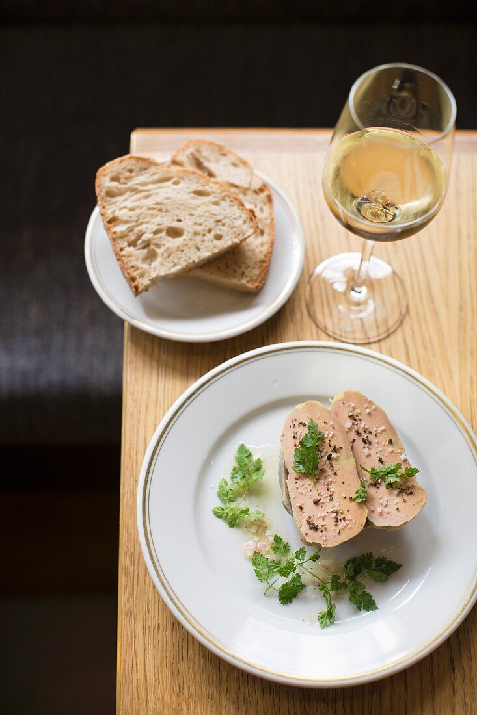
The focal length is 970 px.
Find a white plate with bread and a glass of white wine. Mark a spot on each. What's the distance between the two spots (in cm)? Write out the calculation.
White plate with bread: at (192, 244), depth ≈ 73.2 cm
Glass of white wine: at (382, 193), depth ≈ 64.5 cm
Difference across the image ≈ 13.2 cm
Depth difference = 73.2 - 64.5 = 8.7 cm
Straight-line distance = √(difference across the image² + depth difference²) = √(13.2² + 8.7²) = 15.8 cm
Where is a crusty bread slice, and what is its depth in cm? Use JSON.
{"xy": [166, 218], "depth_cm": 74.4}
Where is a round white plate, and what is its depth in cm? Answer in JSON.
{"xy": [229, 576], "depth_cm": 64.4}
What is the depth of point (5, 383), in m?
0.912
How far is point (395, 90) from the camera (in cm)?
65.3
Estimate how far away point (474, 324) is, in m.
0.735
